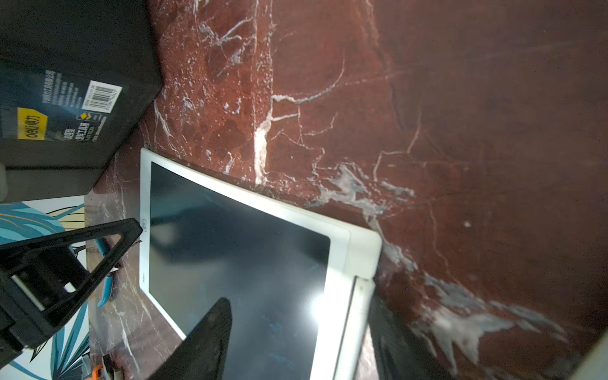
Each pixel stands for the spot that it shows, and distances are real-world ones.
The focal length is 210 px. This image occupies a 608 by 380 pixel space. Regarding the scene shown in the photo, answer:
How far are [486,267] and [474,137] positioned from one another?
4.2cm

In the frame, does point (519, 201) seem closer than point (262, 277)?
Yes

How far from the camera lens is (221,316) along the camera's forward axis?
84mm

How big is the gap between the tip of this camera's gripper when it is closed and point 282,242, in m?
0.033

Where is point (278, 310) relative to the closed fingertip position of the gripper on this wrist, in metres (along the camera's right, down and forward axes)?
(-0.013, 0.016, 0.029)

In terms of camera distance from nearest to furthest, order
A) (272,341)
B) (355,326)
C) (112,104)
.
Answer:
(355,326) → (272,341) → (112,104)

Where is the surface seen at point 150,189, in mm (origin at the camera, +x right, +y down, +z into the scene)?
(-151, 2, 216)

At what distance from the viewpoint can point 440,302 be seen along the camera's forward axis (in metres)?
0.083

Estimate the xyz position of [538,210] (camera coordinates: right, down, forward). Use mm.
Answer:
(74, 7, 66)

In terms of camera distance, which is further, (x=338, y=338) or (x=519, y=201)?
(x=338, y=338)

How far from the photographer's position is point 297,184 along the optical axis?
0.118 m

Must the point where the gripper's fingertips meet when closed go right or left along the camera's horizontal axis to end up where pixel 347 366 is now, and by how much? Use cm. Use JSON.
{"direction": "right", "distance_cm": 2.2}

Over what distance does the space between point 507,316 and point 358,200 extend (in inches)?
2.42

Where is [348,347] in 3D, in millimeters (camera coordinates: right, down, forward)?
(23, 70, 100)

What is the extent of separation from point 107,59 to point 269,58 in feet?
0.440

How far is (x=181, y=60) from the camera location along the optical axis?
0.582 ft

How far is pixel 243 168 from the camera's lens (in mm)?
142

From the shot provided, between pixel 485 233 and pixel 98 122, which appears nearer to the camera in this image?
pixel 485 233

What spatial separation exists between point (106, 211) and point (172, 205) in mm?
233

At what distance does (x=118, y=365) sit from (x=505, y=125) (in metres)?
0.541

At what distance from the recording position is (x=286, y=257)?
11.8 centimetres

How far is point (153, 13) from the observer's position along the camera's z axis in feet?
0.660

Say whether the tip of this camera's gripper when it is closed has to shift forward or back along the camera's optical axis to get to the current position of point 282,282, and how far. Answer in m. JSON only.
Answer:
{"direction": "forward", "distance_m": 0.025}

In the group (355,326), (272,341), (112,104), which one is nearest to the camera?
(355,326)

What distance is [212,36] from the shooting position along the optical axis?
0.152 m

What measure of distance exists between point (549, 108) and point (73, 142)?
351 mm

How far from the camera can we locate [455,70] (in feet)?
0.248
